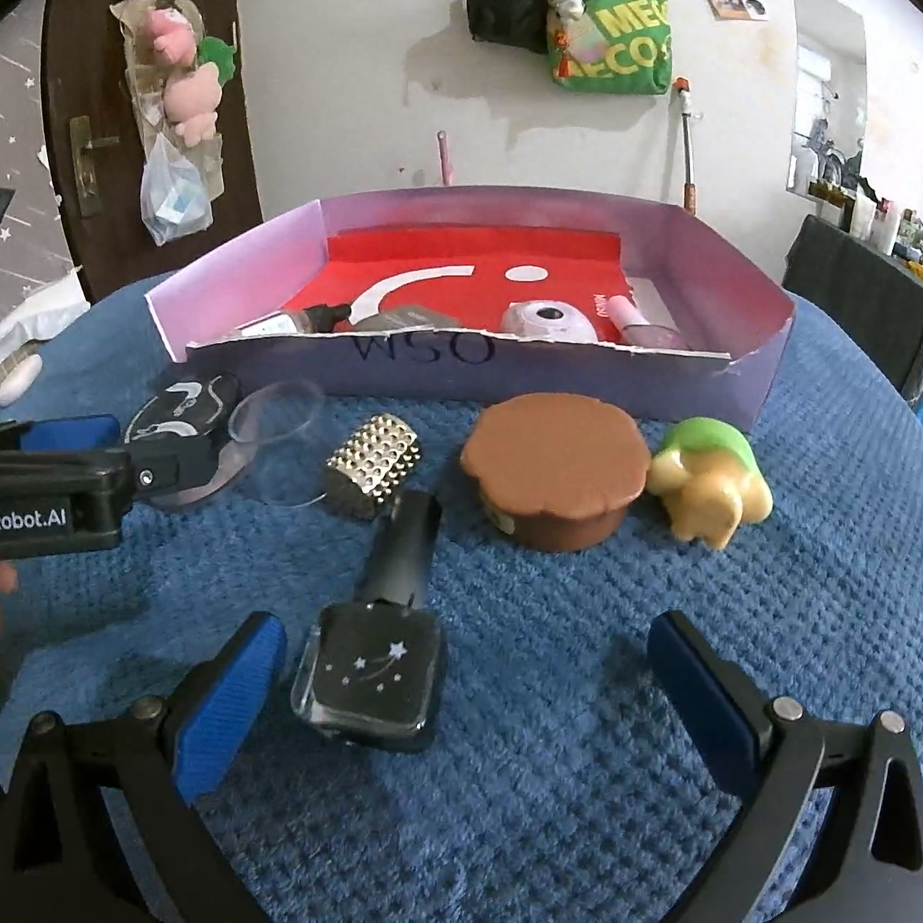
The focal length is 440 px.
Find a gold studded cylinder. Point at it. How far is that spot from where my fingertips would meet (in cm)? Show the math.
Where the fingertips would meet: pixel (469, 610), depth: about 12.9 cm
Gold studded cylinder: pixel (375, 466), depth: about 14.1 cm
Forward = object depth - fingertip depth = 14.1 - 12.9 = 1.2 cm
Right of the fingertips: about -3.0 cm
Down from the fingertips: about -4.4 cm
Distance = sqrt(forward^2 + right^2 + down^2) = sqrt(1.2^2 + (-3.0)^2 + (-4.4)^2) = 5.5 cm
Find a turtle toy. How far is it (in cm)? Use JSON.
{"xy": [708, 478], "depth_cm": 12.3}
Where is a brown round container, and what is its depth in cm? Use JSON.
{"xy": [557, 478], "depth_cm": 13.0}
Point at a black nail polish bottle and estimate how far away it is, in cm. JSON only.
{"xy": [378, 680], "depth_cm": 9.4}
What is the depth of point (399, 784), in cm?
9.2
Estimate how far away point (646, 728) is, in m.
0.097
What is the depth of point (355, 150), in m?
1.041
